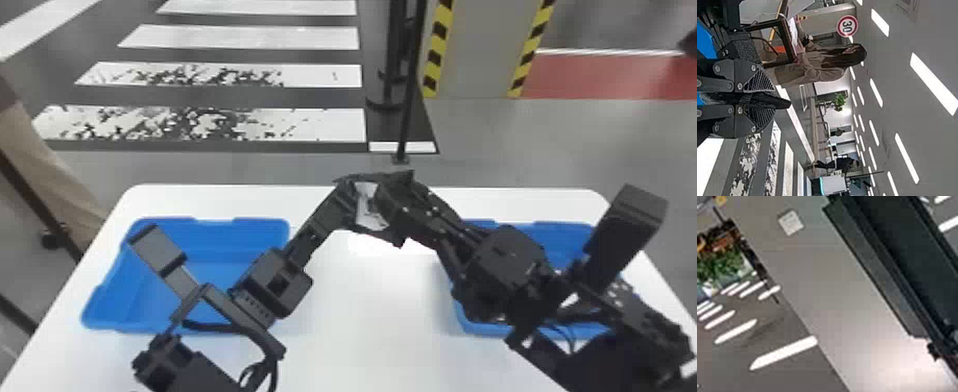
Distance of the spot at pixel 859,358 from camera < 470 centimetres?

yes

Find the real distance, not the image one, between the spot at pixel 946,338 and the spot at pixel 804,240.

113 centimetres

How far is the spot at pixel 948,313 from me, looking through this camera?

172 centimetres

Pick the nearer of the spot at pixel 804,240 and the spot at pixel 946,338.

the spot at pixel 946,338

